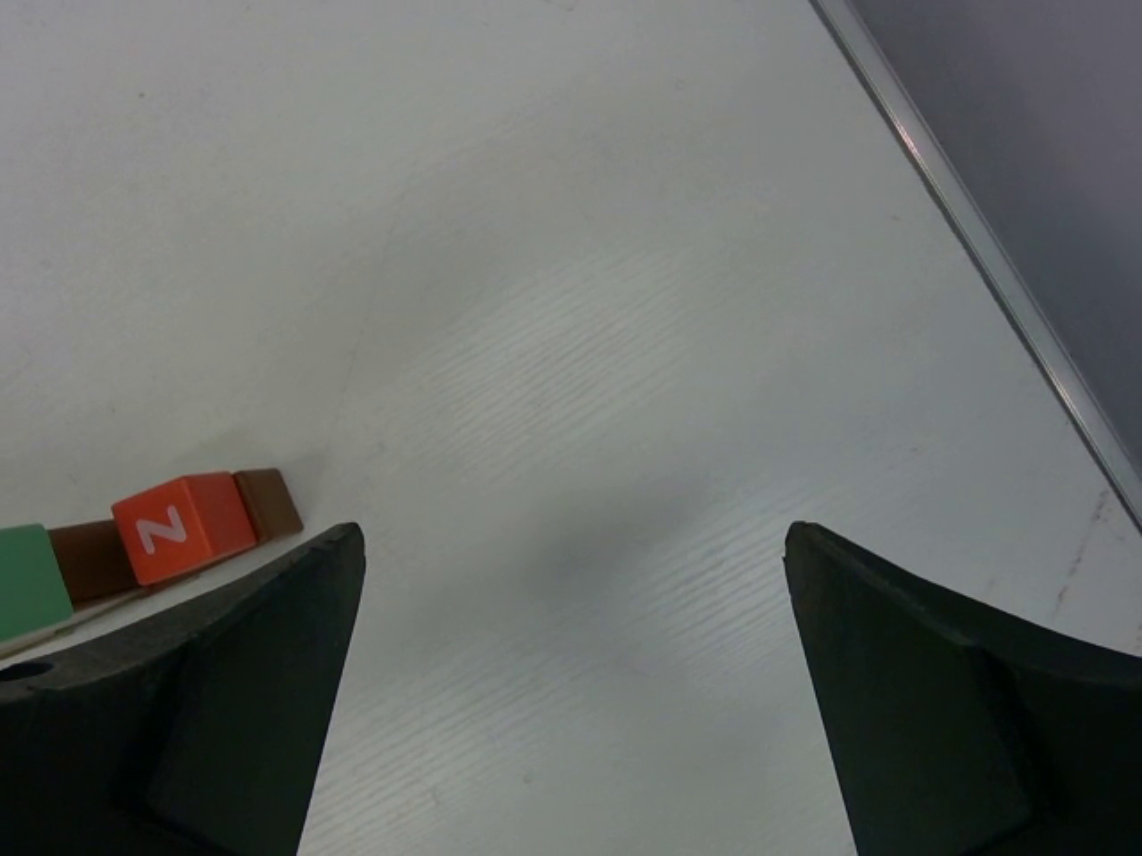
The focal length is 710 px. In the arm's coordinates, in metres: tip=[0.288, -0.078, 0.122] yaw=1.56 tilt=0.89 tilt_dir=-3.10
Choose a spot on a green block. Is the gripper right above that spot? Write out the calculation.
Green block: pixel (33, 596)
Where the gripper would land: (601, 489)
Error right in the image: about -0.159 m
Error up in the image: about -0.027 m
Image right, in the arm's axes = (cos(yaw), sin(yaw)) = (cos(1.56), sin(1.56)) = (0.011, 1.000)
Image up, in the arm's axes = (-sin(yaw), cos(yaw)) = (-1.000, 0.011)
Move = error right * image right + error up * image up = -0.159 * (0.011, 1.000) + (-0.027) * (-1.000, 0.011) = (0.025, -0.159) m
New position = tip + move = (0.288, -0.078) + (0.025, -0.159) = (0.313, -0.237) m
Distance to move = sqrt(0.025^2 + (-0.159)^2) = 0.161 m
Lined up (within 0.02 m)? 0.161 >= 0.02, so no
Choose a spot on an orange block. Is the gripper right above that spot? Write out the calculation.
Orange block: pixel (184, 525)
Where the gripper would land: (601, 489)
Error right in the image: about -0.138 m
Error up in the image: about -0.009 m
Image right, in the arm's axes = (cos(yaw), sin(yaw)) = (cos(1.56), sin(1.56)) = (0.011, 1.000)
Image up, in the arm's axes = (-sin(yaw), cos(yaw)) = (-1.000, 0.011)
Move = error right * image right + error up * image up = -0.138 * (0.011, 1.000) + (-0.009) * (-1.000, 0.011) = (0.007, -0.138) m
New position = tip + move = (0.288, -0.078) + (0.007, -0.138) = (0.295, -0.216) m
Distance to move = sqrt(0.007^2 + (-0.138)^2) = 0.138 m
Lined up (within 0.02 m)? 0.138 >= 0.02, so no
